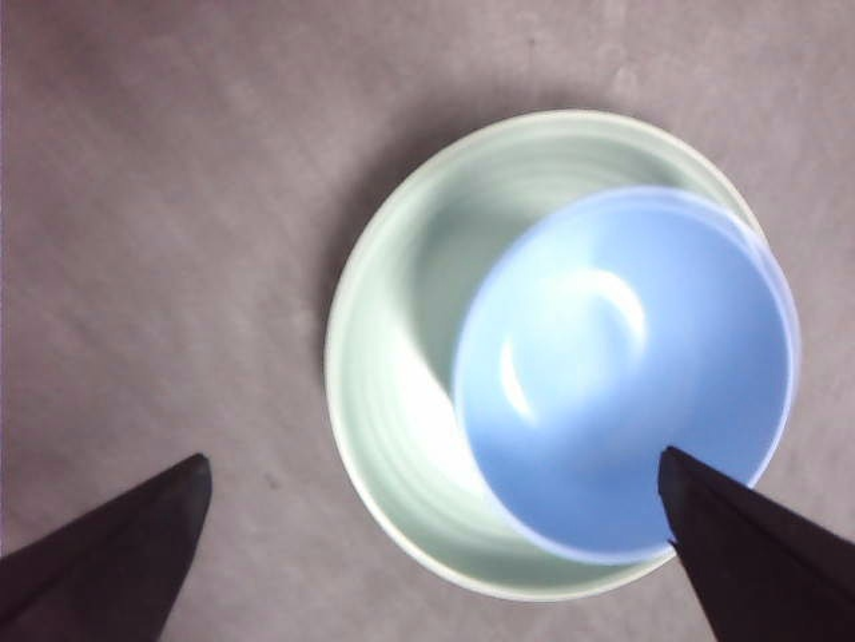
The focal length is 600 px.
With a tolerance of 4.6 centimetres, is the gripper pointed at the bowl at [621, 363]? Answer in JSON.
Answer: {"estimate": false}
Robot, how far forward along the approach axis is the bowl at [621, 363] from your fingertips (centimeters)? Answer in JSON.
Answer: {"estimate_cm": 14.6}
